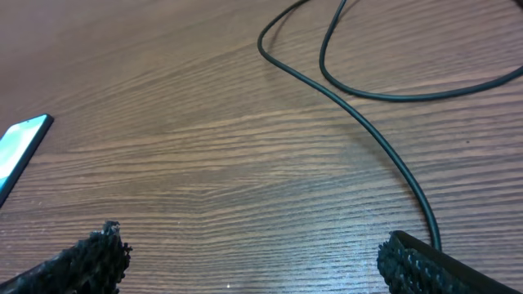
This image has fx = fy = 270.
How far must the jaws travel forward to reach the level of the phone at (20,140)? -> 240 millimetres
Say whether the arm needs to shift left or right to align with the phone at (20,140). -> left
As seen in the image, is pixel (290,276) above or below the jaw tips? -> below
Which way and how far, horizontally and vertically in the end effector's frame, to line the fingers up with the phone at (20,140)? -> 312 millimetres to the left and 64 millimetres down
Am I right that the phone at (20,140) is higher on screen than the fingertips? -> yes
